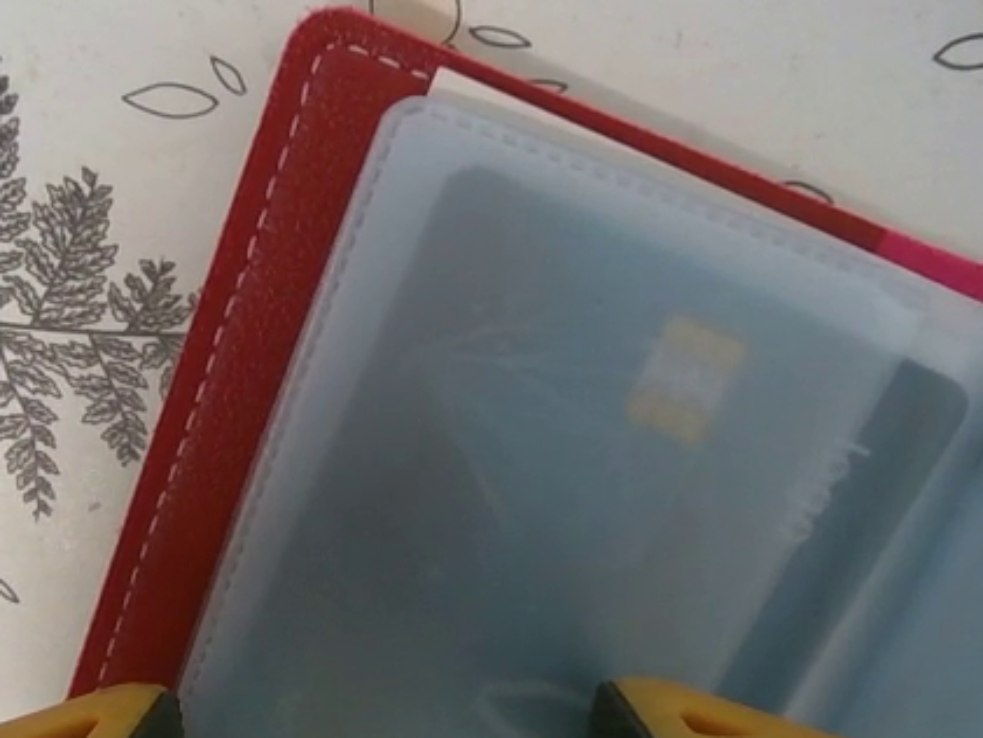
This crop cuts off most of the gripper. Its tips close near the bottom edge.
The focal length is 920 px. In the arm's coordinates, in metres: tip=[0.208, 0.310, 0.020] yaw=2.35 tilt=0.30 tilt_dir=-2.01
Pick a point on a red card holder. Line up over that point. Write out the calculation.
Red card holder: at (218, 370)
Where the gripper would land: (389, 726)
Offset right in the picture ≈ -0.018 m
Offset up in the picture ≈ 0.036 m
Picture right, in the arm's axes = (cos(yaw), sin(yaw)) = (cos(2.35), sin(2.35)) = (-0.703, 0.711)
Picture up, in the arm's axes = (-sin(yaw), cos(yaw)) = (-0.711, -0.703)
Move = offset right × picture right + offset up × picture up = -0.018 × (-0.703, 0.711) + 0.036 × (-0.711, -0.703) = (-0.013, -0.038) m
Target = tip + move = (0.208, 0.310) + (-0.013, -0.038) = (0.195, 0.272) m
Length of the move = √((-0.013)² + (-0.038)²) = 0.040 m
Lined up to begin with (within 0.02 m)? 0.040 ≥ 0.02, so no
